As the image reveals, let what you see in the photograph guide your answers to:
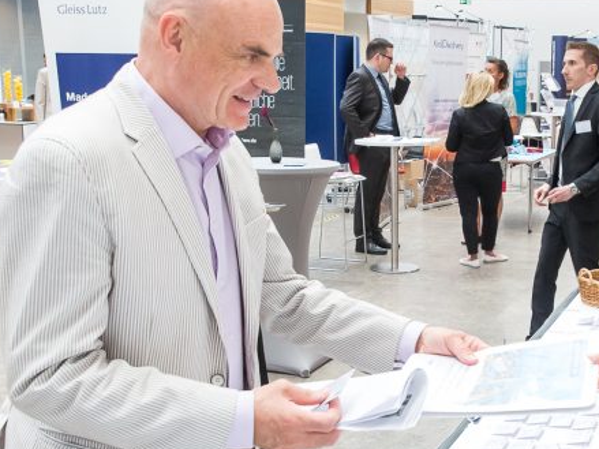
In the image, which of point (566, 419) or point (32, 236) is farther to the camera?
point (566, 419)

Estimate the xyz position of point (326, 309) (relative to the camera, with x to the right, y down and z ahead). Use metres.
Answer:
(0.05, 0.16, 1.81)

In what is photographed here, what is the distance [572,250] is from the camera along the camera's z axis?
17.0 feet

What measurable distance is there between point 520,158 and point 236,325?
26.5 feet

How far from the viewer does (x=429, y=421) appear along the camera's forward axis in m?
4.45

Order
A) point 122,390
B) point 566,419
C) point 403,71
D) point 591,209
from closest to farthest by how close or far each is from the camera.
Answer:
point 122,390
point 566,419
point 591,209
point 403,71

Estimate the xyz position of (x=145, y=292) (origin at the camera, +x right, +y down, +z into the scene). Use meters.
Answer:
(-0.21, 0.09, 1.35)

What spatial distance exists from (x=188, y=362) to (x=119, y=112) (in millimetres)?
362

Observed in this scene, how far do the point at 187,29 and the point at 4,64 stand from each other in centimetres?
1506

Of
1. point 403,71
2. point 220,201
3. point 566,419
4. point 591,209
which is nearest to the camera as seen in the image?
point 220,201

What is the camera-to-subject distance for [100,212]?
1309 mm

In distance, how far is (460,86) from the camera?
1233 cm

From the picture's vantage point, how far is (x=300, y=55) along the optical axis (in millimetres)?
6587

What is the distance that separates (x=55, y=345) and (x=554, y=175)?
16.9 feet

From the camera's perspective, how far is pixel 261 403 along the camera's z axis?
1317 mm

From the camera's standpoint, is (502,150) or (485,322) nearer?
(485,322)

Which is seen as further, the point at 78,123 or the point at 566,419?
the point at 566,419

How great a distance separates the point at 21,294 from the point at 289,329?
649 millimetres

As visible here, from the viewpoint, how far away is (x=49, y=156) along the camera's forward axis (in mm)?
1306

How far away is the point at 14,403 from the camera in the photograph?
4.42ft

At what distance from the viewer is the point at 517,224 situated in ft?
33.5

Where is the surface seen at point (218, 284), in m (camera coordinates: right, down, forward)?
(-0.12, 0.09, 1.50)

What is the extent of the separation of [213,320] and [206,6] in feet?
1.45
